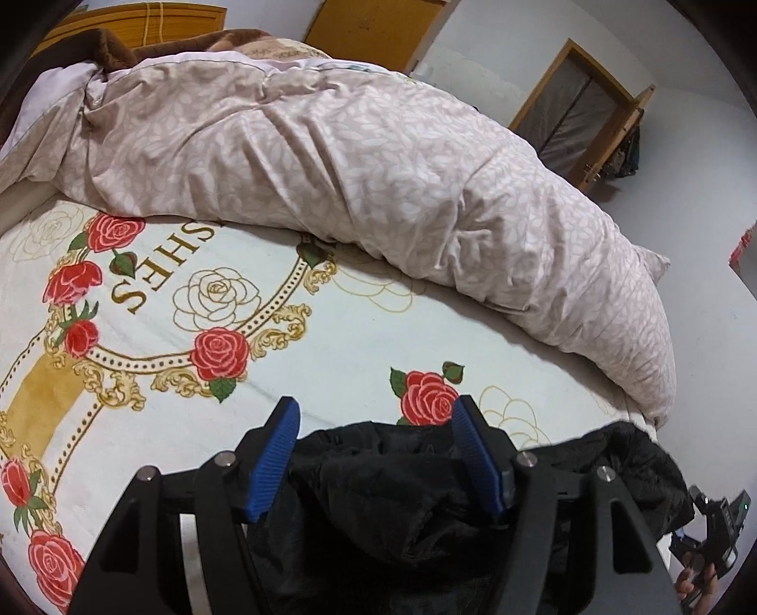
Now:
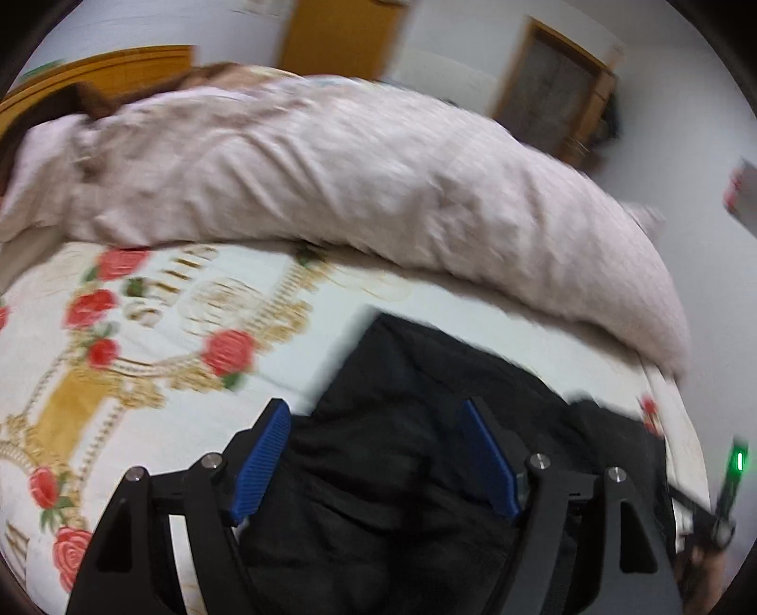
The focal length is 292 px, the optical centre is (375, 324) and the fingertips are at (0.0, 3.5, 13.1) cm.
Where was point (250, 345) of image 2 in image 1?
[240, 347]
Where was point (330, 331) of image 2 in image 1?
[328, 340]
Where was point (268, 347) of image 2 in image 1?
[260, 351]
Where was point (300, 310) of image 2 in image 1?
[298, 313]
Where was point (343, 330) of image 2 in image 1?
[342, 341]
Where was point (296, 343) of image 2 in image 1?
[291, 351]
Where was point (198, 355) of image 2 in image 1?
[183, 353]
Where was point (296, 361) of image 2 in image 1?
[290, 371]
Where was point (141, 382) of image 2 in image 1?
[121, 378]
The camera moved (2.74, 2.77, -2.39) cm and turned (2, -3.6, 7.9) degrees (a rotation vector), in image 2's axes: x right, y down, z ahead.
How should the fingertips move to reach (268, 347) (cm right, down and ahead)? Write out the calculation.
In image 1: (260, 351)
Lens distortion: too large to triangulate
Depth by eye ≈ 31.2 cm
Right of the camera ≈ -12.0 cm
Down from the camera ≈ 2.5 cm
Offset = (right, down, depth) - fingertips = (-12.0, 2.5, 31.2) - (0.0, 3.5, 13.1) = (-12.0, -1.0, 18.1) cm
Between the fingers? no
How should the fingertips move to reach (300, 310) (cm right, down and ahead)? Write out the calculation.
In image 1: (298, 313)
Lens distortion: small
Without the rotation = (298, 313) rotated by (-2, 3.6, -7.9) degrees = (317, 333)
Parallax in y = 333 - 310 = 23 px
Pixels from centre = 333 - 324 = 9 px
Depth = (focal length * move down - pixels from centre * move ahead) / parallax = (292 * 2.77 - 9 * (-2.39)) / 23 = (808.84 - (-21.51)) / 23 = 830.35 / 23 = 36.1 cm
Right of the camera ≈ -9.5 cm
Down from the camera ≈ -1.8 cm
Offset = (right, down, depth) - fingertips = (-9.5, -1.8, 36.1) - (0.0, 3.5, 13.1) = (-9.5, -5.3, 23.0) cm
Between the fingers? no
